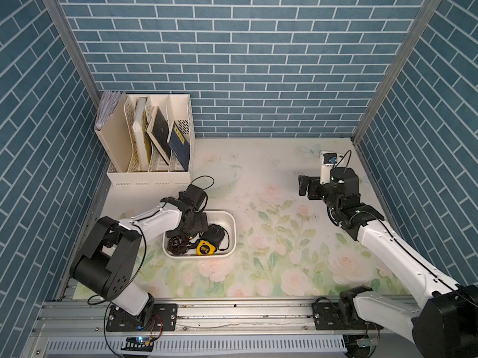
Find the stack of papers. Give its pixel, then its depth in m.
(110, 100), 0.944 m
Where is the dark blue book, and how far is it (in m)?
(179, 144), 1.081 m
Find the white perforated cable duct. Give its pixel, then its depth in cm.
(197, 344), 71.5 cm
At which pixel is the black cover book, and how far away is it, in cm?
(158, 131), 100.9 cm
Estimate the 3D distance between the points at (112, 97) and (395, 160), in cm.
112.8
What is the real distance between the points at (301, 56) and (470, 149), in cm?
59.2
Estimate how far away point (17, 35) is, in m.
0.678
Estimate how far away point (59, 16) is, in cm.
81.5
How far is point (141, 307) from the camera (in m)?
0.633
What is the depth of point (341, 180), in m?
0.621
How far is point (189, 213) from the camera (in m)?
0.698
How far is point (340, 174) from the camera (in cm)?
63.2
